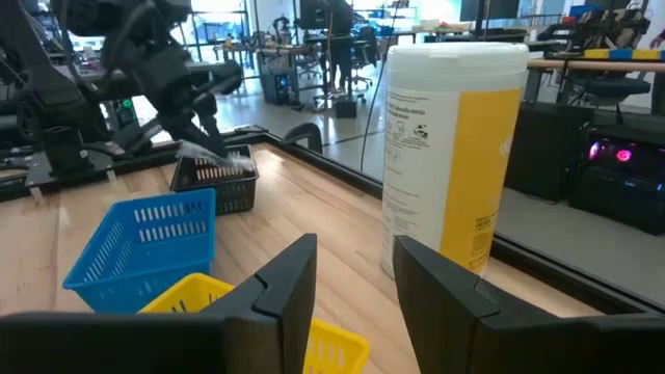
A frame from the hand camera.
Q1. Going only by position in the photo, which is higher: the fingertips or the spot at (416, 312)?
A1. The fingertips.

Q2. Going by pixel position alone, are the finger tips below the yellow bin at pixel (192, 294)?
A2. No.

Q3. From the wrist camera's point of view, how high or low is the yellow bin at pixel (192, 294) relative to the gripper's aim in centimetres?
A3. down by 11

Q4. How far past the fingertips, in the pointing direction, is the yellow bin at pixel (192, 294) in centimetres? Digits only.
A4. 12

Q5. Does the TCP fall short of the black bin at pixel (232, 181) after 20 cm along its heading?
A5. Yes.

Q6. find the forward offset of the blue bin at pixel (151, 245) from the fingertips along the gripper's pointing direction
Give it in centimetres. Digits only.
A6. 25

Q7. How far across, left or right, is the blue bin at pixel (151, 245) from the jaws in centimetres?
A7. left by 22

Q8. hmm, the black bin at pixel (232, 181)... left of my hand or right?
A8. left

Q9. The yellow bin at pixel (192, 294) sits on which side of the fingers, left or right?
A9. left

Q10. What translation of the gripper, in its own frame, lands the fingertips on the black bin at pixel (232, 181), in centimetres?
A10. left by 14, down by 9, forward by 32

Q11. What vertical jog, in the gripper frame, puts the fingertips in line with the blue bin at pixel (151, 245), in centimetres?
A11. down by 15

